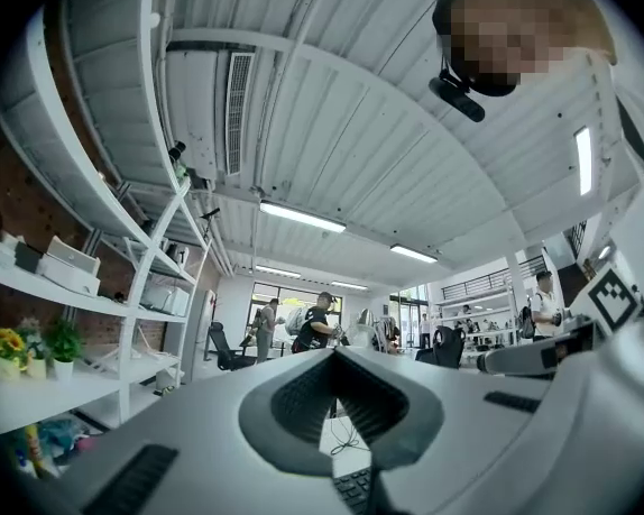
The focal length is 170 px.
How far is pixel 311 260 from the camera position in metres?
4.598

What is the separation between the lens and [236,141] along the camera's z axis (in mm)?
1447

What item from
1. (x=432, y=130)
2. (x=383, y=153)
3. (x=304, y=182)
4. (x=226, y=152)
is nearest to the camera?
(x=432, y=130)

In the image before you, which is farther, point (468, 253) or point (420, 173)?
point (468, 253)

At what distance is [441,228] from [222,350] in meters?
4.429

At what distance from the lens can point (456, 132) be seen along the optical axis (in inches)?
48.93

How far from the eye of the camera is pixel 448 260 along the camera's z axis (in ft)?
12.429

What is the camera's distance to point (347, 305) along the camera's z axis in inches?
204.02

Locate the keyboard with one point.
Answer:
[356, 491]

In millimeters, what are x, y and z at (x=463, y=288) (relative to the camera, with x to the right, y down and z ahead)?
(4522, 979, 4319)

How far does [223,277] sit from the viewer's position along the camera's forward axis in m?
4.962

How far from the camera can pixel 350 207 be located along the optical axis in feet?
8.485

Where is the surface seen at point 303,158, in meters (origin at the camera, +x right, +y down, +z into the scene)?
(-0.235, -1.189, 1.891)

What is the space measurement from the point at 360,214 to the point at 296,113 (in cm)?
175.6

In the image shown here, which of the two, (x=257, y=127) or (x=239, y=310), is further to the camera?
(x=239, y=310)

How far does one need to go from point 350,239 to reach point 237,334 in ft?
14.002

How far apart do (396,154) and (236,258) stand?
467.2 centimetres

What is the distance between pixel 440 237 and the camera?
298.7 centimetres
